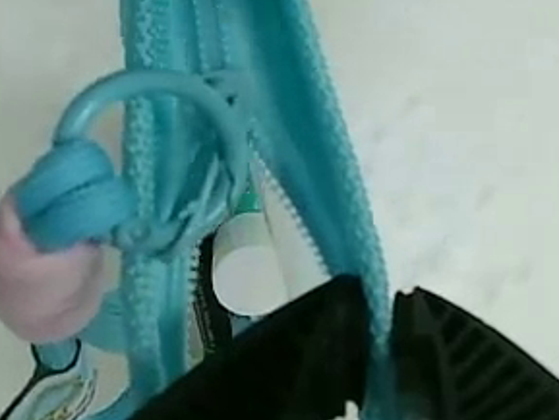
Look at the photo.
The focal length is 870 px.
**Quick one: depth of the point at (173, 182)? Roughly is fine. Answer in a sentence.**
The depth of the point at (173, 182) is 16 centimeters.

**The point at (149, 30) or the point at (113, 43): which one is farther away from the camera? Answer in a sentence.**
Of the point at (149, 30) and the point at (113, 43), the one with the larger depth is the point at (113, 43).

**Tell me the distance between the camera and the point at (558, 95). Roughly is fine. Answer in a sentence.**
The camera sees the point at (558, 95) at a depth of 29 centimeters.

